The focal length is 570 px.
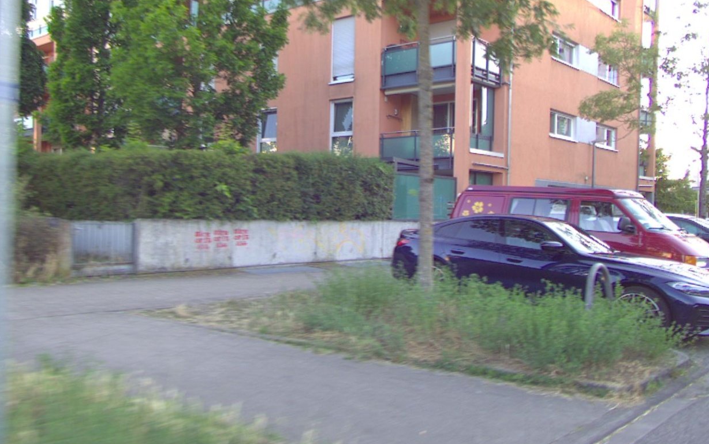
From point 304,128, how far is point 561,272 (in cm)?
1456

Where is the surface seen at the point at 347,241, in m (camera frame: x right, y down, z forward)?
(-0.19, 0.48, 14.42)

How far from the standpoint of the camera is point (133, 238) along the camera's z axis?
10183 millimetres

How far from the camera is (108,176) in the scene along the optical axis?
10.6 m

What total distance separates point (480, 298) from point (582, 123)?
2055cm

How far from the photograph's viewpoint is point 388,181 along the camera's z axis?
15449mm

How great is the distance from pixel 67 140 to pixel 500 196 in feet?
44.4

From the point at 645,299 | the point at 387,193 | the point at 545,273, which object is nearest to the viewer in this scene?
the point at 645,299

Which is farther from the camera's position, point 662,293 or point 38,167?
point 38,167

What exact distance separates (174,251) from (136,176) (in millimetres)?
1545

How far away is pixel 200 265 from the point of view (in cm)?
1111

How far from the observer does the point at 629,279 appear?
793cm

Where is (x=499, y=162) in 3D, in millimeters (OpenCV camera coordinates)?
(4693, -1892, 19788)

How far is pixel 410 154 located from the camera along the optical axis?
63.3ft

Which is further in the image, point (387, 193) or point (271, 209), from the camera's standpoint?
point (387, 193)

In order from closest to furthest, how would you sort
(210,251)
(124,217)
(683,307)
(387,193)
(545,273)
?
(683,307), (545,273), (124,217), (210,251), (387,193)

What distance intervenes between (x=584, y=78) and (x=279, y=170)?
55.7ft

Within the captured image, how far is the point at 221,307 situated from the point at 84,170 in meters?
5.41

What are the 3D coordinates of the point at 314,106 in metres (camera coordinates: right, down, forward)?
(-1.48, -4.07, 21.10)

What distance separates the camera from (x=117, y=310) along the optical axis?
671 centimetres

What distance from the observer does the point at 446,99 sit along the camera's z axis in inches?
838

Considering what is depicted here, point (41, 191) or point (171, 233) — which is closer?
point (171, 233)

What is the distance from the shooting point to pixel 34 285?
828 cm
